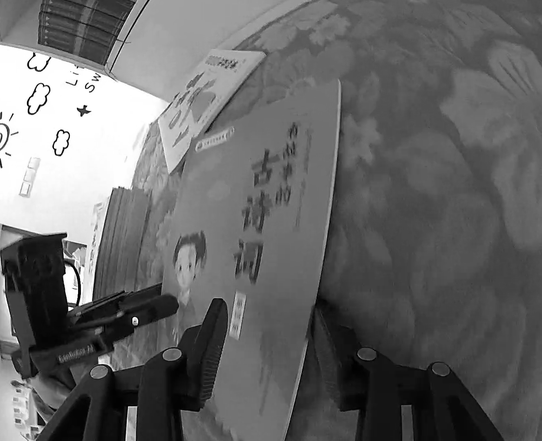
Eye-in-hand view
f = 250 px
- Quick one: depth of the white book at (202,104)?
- 26.5 cm.
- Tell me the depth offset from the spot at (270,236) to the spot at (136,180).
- 26.7 cm.
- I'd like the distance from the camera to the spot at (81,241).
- 127.2 cm.
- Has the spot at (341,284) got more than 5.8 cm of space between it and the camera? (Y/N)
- Y.
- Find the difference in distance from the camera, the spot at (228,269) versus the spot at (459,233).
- 8.3 cm.
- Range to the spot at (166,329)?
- 19.7 cm.
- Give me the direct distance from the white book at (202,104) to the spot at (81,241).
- 154.1 cm.
